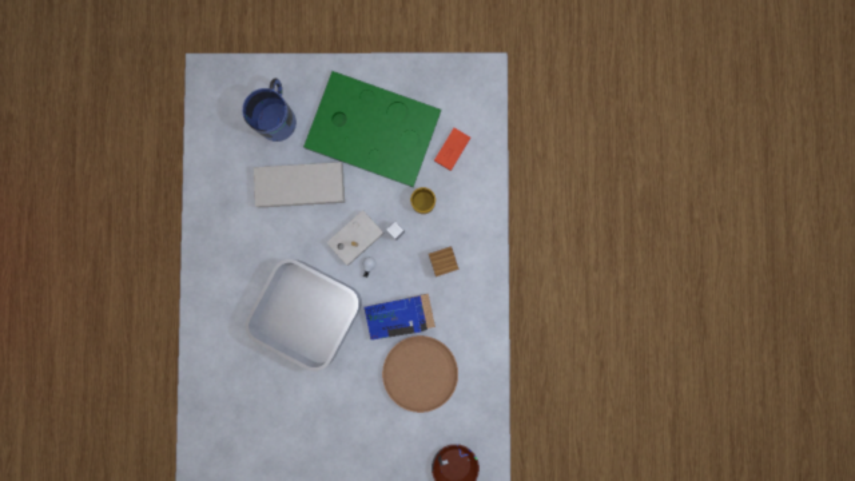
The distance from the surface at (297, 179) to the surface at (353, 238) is 148mm.
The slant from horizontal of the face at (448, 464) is 1°.
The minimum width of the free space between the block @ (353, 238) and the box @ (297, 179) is 36mm.
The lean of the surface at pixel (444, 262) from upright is 90°.
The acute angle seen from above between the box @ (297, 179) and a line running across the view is 3°.
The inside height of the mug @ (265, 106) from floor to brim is 84mm.
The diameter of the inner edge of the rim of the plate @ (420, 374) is 132mm.
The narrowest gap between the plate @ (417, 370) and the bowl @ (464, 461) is 65mm.
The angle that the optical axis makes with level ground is 87°.
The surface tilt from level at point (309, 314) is 0°.
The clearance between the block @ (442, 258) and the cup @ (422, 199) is 71mm.
